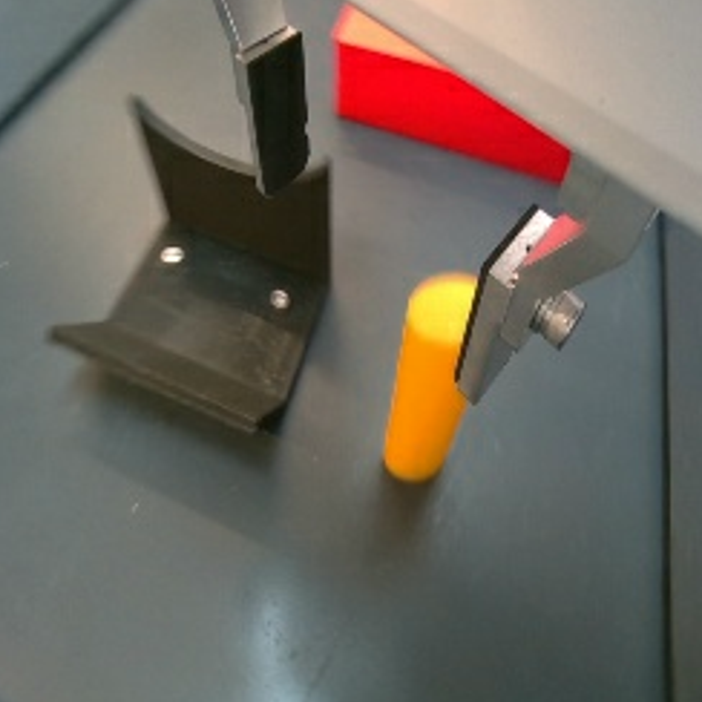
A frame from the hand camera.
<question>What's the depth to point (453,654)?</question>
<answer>20.9 centimeters</answer>
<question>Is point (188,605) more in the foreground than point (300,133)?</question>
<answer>nope</answer>
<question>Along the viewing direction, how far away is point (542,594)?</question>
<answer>22.0 centimeters</answer>
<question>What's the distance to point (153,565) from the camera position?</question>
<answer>22.0 centimeters</answer>
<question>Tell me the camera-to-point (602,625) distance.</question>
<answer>21.5 centimeters</answer>
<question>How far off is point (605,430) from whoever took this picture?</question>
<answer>25.8 centimeters</answer>
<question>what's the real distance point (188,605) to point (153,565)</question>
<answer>2.4 centimeters</answer>
